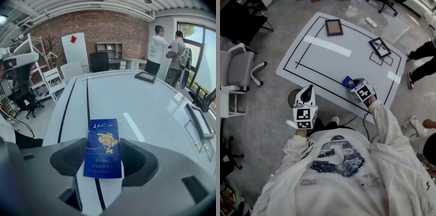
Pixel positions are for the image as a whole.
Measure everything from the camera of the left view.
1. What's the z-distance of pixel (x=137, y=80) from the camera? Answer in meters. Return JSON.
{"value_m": 0.330}
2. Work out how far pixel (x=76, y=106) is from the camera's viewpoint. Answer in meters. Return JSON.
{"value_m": 0.192}
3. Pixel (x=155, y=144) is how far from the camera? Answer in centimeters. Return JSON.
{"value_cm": 10.9}
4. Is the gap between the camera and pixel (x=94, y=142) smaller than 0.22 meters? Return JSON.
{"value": true}
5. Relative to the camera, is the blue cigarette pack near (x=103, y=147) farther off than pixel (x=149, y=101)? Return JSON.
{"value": false}
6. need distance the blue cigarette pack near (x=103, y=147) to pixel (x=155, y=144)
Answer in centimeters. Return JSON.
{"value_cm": 10.9}
